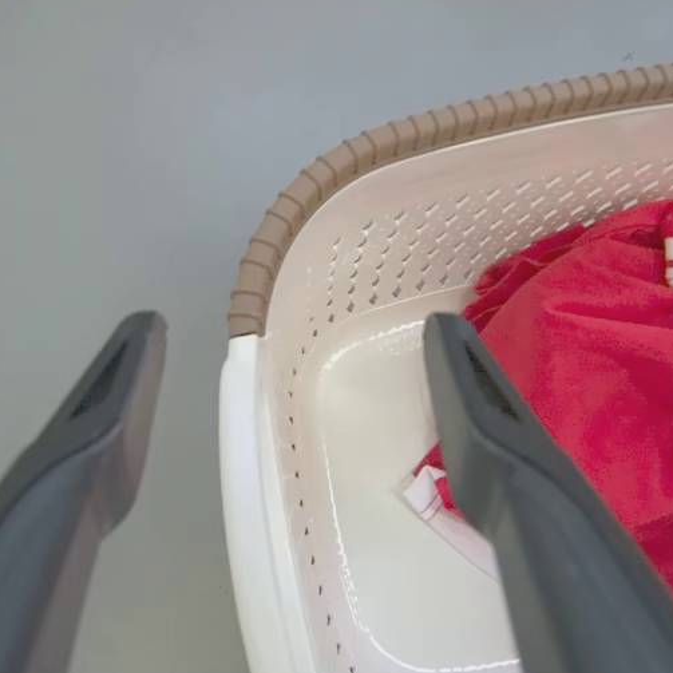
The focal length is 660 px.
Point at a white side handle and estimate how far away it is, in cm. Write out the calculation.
Pixel: (257, 523)
Edges: (232, 577), (295, 566)
Size in the image = sqrt((295 - 232)**2 + (577 - 566)**2) = 64 px
Real size ~ 1.5 cm
Depth = focal length * real size / size in the image = 660 * 1.5 / 64 = 15.5 cm
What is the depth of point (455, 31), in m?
0.37
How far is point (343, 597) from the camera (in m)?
0.28
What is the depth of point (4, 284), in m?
0.32
